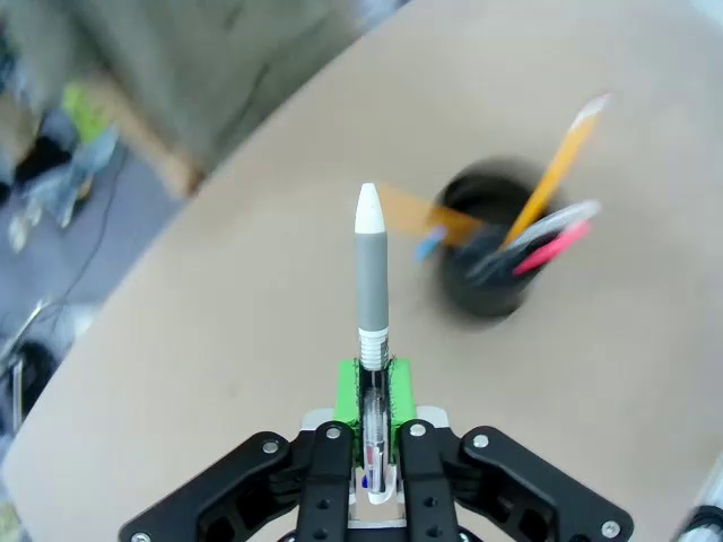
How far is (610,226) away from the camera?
0.323 meters

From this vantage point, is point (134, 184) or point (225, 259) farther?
point (134, 184)

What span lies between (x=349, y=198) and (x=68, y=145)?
1945 mm

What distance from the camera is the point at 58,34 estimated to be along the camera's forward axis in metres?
0.321

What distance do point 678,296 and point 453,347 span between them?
217 millimetres

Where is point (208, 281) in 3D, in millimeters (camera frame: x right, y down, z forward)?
(-147, 5, 376)

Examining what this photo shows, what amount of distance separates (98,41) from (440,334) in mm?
513

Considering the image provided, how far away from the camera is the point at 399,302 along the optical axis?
0.338m

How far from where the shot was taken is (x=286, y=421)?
0.320 m

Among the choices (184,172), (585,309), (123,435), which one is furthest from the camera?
(184,172)

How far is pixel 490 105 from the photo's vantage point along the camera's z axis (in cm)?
38.5

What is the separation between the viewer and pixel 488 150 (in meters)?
0.369

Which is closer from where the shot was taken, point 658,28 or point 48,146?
point 658,28

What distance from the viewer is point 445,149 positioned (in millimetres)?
377

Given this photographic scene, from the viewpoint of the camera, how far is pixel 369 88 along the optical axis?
1.373 feet

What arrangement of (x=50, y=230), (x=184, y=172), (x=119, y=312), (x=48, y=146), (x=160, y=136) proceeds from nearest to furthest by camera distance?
1. (x=119, y=312)
2. (x=160, y=136)
3. (x=184, y=172)
4. (x=48, y=146)
5. (x=50, y=230)

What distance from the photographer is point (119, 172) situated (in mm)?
1682

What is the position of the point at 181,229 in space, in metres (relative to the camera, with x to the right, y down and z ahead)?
(-0.190, -0.050, 0.403)

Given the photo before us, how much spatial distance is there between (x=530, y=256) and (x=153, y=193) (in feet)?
5.642

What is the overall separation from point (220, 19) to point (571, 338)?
0.533 m

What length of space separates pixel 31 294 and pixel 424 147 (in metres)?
2.055

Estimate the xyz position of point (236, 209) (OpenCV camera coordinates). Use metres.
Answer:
(-0.126, -0.068, 0.397)

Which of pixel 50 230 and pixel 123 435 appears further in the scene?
pixel 50 230
